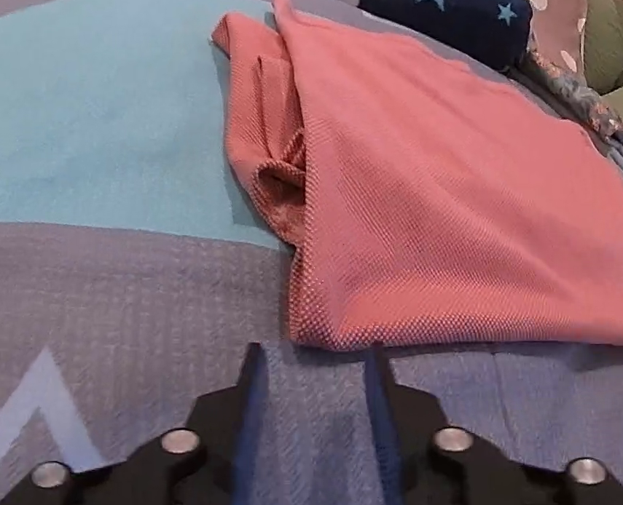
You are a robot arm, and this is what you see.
the pink shirt at x=471, y=199 z-depth: 8.6 inches
range to the spot at pixel x=585, y=195: 11.7 inches
the spot at pixel x=527, y=48 depth (from camera): 20.3 inches
depth at the spot at pixel x=7, y=122: 6.8 inches
